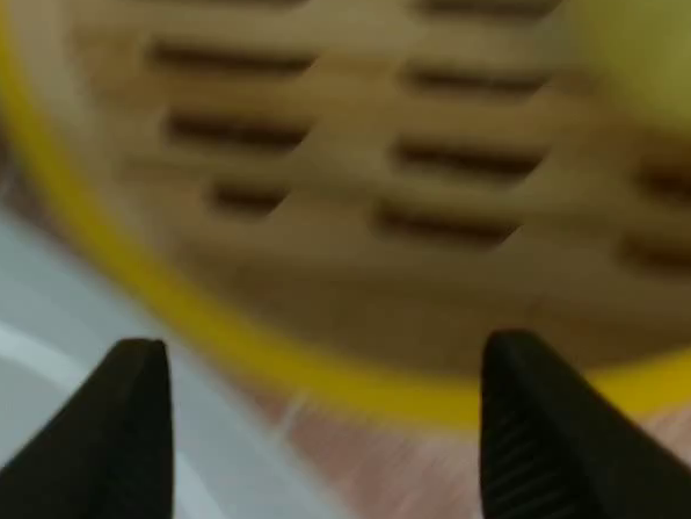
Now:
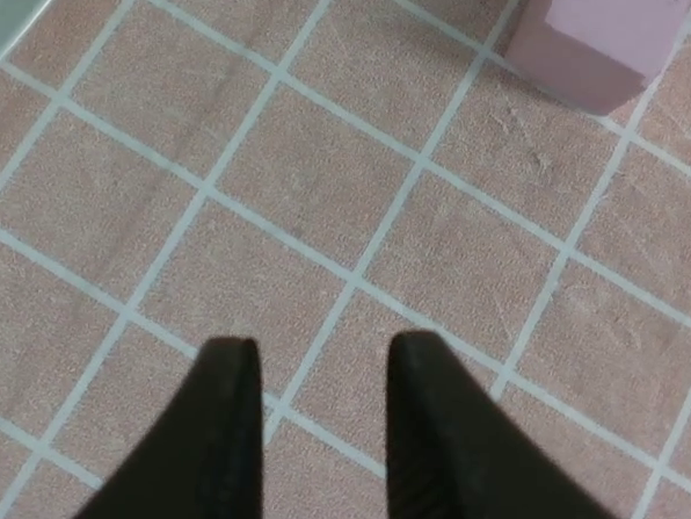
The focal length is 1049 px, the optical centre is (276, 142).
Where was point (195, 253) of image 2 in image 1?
out of view
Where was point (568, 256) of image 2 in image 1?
out of view
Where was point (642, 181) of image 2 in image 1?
out of view
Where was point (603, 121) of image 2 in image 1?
out of view
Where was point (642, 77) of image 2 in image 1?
out of view
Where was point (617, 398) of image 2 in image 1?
out of view
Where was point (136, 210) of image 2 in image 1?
out of view
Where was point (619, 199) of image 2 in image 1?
out of view
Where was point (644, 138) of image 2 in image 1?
out of view
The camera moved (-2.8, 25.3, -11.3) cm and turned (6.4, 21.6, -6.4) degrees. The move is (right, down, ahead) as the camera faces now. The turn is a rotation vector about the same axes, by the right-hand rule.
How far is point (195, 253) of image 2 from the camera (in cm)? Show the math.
In image 1: out of view, so can't triangulate
Depth by eye ≈ 29.3 cm
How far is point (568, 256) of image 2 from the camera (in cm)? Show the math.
In image 1: out of view, so can't triangulate
Depth by eye ≈ 30.3 cm
